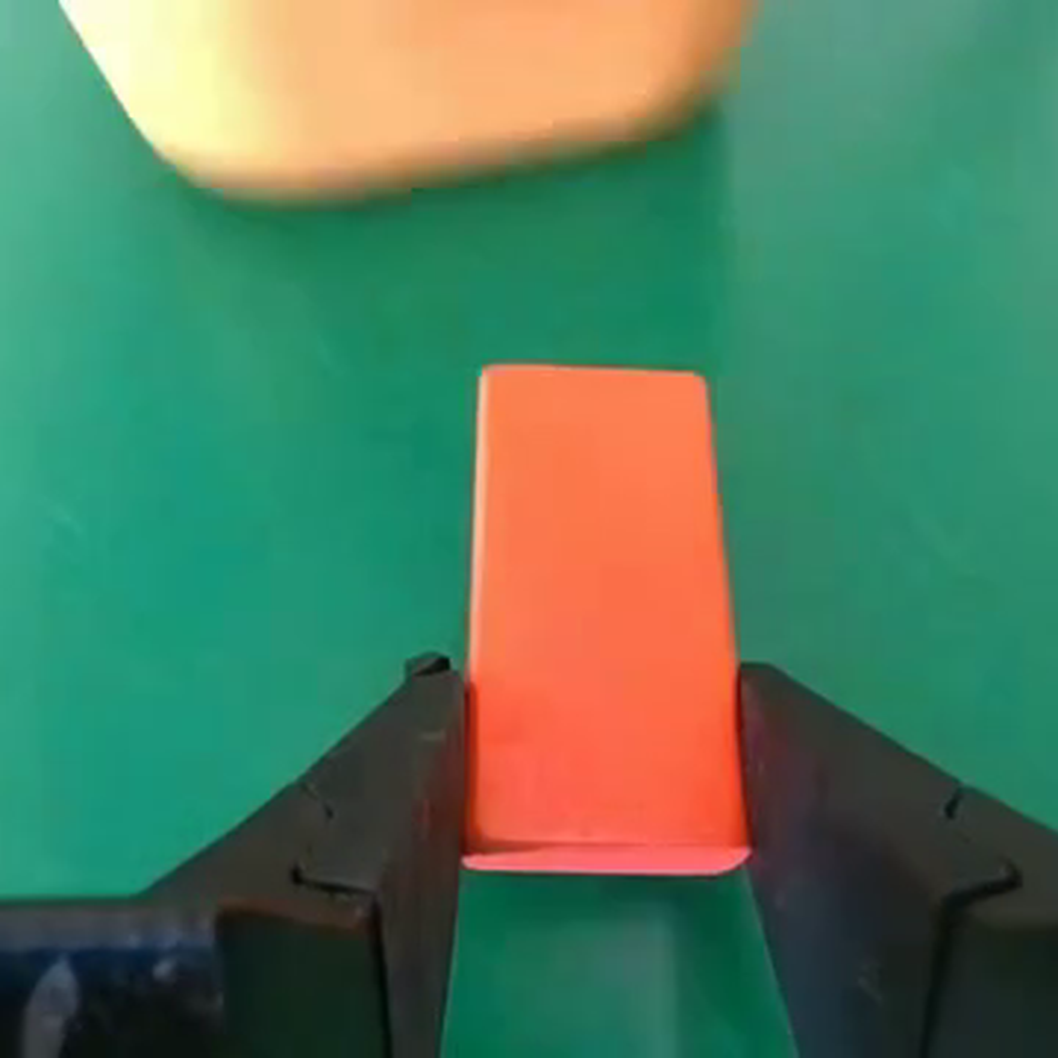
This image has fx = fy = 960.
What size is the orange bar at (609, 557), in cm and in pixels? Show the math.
True size ≈ 5.9 cm
Edge pixels: (605, 872), (612, 372)
Apparent size = √((612 − 605)² + (872 − 372)²) = 500 px
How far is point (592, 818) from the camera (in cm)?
9.5
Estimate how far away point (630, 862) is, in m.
0.097
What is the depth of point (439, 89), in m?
0.162
